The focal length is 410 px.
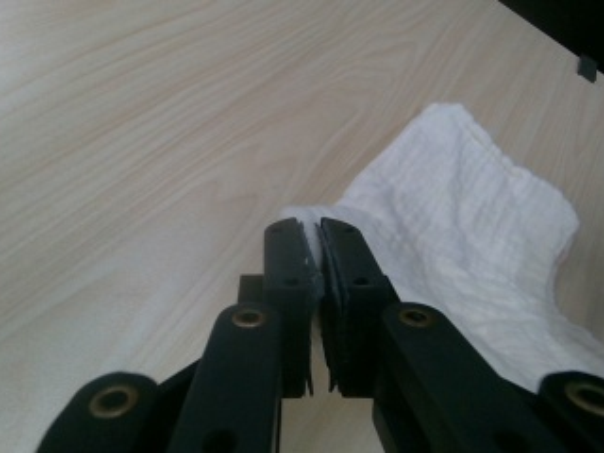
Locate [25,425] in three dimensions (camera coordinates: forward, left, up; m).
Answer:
(0.141, 0.101, -0.073)

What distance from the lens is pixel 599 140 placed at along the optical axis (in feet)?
1.308

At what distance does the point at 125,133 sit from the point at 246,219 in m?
0.081

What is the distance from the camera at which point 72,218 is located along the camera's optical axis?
0.600ft

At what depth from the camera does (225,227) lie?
0.210 meters

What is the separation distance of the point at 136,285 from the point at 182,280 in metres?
0.020

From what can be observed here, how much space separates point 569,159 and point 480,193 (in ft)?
0.451

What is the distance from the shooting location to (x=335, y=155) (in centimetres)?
26.4

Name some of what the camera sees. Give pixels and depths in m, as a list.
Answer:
- pale wood-grain table (59,142): 0.199 m

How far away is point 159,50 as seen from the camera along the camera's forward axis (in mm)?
255

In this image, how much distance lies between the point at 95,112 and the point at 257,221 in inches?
4.23

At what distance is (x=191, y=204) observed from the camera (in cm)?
20.9

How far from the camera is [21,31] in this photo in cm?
22.4

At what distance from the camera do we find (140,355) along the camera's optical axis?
16.6cm

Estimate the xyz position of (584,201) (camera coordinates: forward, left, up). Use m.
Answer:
(0.340, -0.222, 0.020)

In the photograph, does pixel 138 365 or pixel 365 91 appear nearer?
pixel 138 365

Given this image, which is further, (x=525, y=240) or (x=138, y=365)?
(x=525, y=240)

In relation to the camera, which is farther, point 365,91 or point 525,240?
point 365,91
